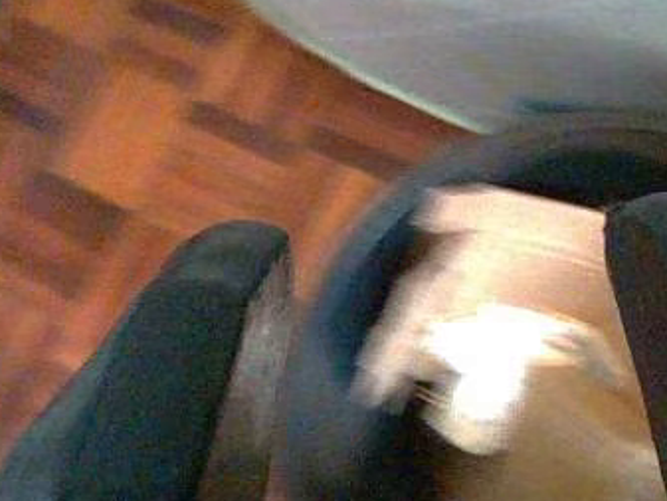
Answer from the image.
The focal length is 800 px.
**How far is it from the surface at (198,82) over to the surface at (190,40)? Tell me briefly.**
Estimated: 0.045m.

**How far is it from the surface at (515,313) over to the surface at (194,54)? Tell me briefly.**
Estimated: 0.491m.

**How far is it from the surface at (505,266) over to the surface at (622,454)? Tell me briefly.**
Estimated: 0.117m.

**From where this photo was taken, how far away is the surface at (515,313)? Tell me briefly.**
Close to 0.431m.

